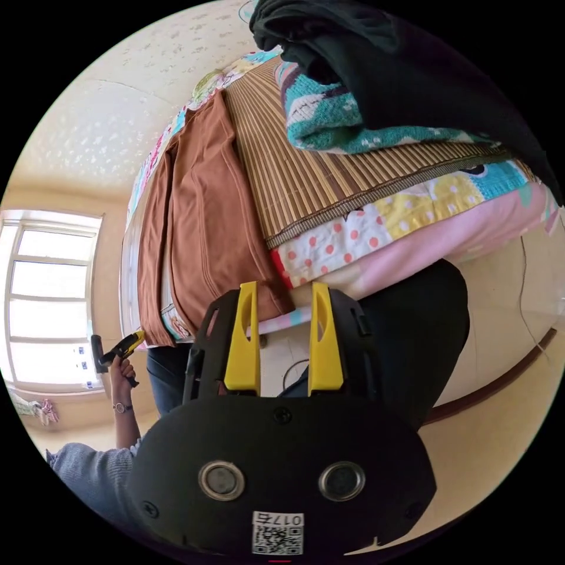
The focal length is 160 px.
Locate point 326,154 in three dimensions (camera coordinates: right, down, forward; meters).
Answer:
(0.042, -0.131, 0.128)

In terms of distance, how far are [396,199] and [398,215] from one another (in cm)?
1.4

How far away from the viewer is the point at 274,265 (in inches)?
6.14

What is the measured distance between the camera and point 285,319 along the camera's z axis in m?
0.170

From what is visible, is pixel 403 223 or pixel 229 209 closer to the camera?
pixel 403 223

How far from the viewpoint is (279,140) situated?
15.8 cm

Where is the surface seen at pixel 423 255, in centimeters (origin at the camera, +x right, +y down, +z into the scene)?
(10.8, -2.6, 9.9)

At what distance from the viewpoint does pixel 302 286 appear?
0.496 feet

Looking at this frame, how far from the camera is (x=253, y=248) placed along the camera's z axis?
0.519ft

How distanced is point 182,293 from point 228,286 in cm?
10.2

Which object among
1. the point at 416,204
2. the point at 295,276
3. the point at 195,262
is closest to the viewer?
the point at 416,204

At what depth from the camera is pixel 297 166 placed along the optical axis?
0.473 ft

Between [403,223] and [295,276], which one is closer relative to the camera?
[403,223]

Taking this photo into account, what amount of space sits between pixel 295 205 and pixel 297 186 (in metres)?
0.021

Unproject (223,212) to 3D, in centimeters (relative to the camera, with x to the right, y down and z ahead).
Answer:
(-7.5, -9.5, 18.8)

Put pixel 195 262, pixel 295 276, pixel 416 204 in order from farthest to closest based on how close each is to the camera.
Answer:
pixel 195 262, pixel 295 276, pixel 416 204

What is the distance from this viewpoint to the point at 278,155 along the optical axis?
0.156 m

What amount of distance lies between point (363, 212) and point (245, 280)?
4.95 inches

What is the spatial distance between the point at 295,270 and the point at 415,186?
0.127 meters

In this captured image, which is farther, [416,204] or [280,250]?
[280,250]

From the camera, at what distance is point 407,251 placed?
103mm

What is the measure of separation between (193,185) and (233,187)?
12.4 cm

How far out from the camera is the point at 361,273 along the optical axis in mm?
123
